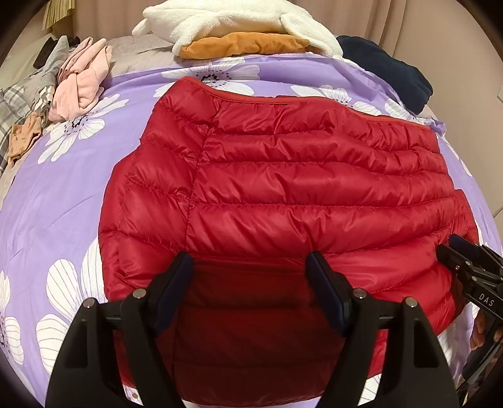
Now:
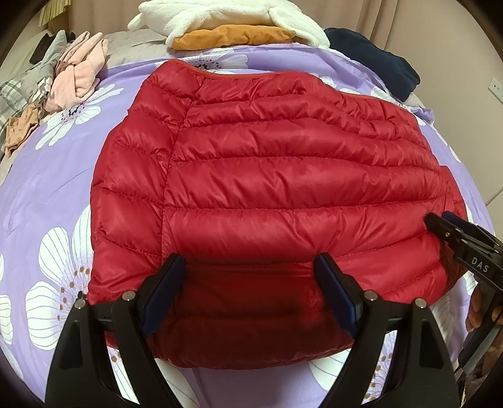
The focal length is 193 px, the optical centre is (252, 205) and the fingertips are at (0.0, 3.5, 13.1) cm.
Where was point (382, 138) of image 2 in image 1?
[406, 173]
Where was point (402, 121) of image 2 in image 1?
[424, 148]
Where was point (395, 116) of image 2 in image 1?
[418, 143]
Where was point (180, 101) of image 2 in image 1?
[197, 129]
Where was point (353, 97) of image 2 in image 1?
[377, 122]
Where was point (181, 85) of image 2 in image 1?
[197, 110]
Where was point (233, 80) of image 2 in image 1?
[254, 105]
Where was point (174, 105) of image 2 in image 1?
[191, 134]
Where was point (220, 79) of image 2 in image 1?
[239, 103]
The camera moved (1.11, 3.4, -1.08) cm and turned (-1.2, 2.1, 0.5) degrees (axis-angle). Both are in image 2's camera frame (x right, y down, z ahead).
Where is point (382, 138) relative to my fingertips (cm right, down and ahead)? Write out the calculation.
In image 1: (406, 173)
Lens distortion: too large to triangulate
Estimated depth ≈ 13.6 cm
Right of the camera ≈ 11.6 cm
Down from the camera ≈ -6.0 cm
From the fingertips = (right, down, depth) − fingertips = (11.6, -6.0, 13.6) − (0.0, 3.5, 13.1) = (11.6, -9.5, 0.5) cm
Would the fingertips close on that exact spot? no
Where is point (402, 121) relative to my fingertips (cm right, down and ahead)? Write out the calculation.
In image 1: (424, 148)
Lens distortion: too large to triangulate
Estimated depth ≈ 15.0 cm
Right of the camera ≈ 16.6 cm
Down from the camera ≈ -9.3 cm
From the fingertips = (right, down, depth) − fingertips = (16.6, -9.3, 15.0) − (0.0, 3.5, 13.1) = (16.6, -12.8, 1.9) cm
Would the fingertips close on that exact spot? no
